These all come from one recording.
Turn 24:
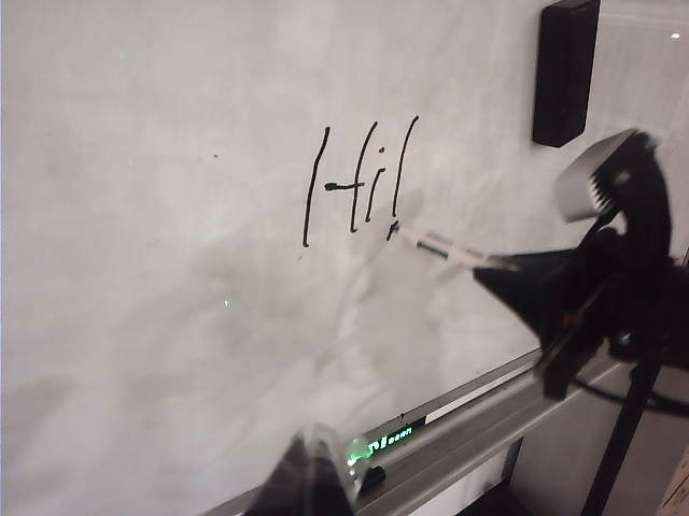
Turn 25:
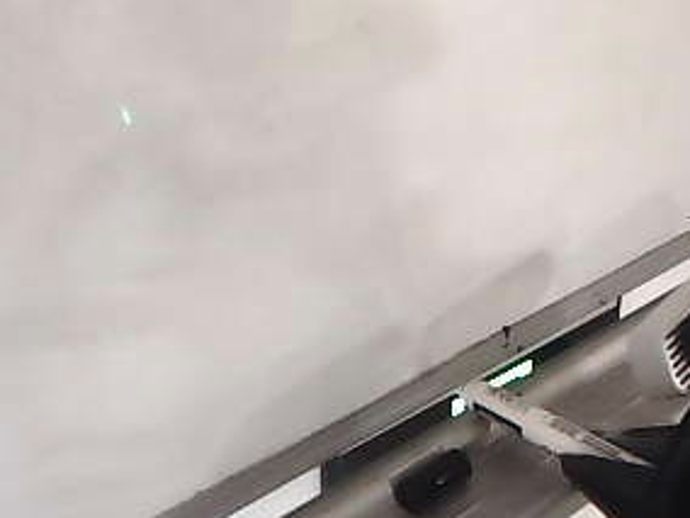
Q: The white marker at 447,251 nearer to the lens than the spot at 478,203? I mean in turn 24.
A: yes
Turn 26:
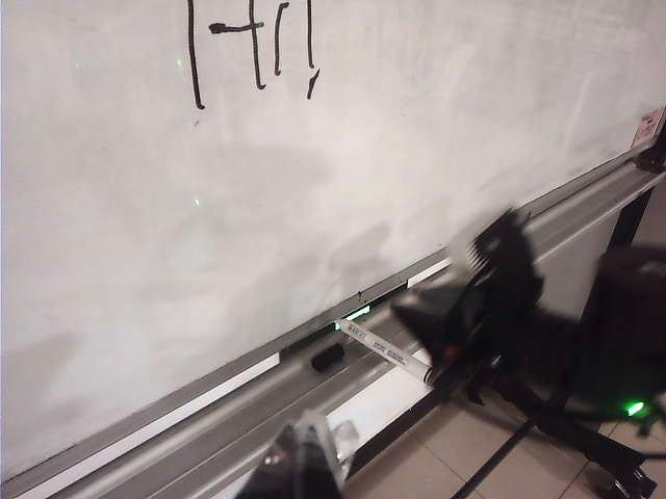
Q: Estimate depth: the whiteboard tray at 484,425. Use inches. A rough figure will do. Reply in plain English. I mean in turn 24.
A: In camera coordinates, the whiteboard tray at 484,425 has a depth of 23 in.
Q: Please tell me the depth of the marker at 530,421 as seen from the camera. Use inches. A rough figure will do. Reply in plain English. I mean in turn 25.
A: In camera coordinates, the marker at 530,421 has a depth of 19 in.
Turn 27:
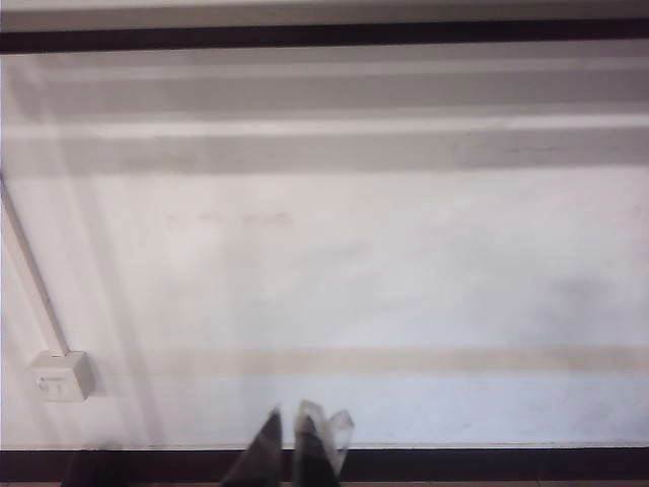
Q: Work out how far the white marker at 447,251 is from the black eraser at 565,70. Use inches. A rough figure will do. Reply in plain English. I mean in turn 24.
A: From the white marker at 447,251 to the black eraser at 565,70 it is 8 in.
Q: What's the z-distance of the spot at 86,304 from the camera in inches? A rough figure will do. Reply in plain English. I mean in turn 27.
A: The spot at 86,304 lies at roughly 18 in from the camera.
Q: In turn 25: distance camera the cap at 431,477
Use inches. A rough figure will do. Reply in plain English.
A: Looking through the camera, the cap at 431,477 is about 18 in away.
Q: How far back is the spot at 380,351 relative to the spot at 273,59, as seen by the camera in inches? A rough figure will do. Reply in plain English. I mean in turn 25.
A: From the camera, the spot at 380,351 is more distant than the spot at 273,59 by 4 in.
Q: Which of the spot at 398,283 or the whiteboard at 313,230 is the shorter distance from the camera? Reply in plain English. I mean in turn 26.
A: For the spot at 398,283 versus the whiteboard at 313,230, closer to the camera is the whiteboard at 313,230.
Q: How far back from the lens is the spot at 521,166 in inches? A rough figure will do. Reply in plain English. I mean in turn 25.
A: From where the picture was taken, the spot at 521,166 is about 18 in away.
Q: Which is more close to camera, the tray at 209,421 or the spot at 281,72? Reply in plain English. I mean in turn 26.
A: Between the spot at 281,72 and the tray at 209,421, the nearer to the camera turns out to be the spot at 281,72.
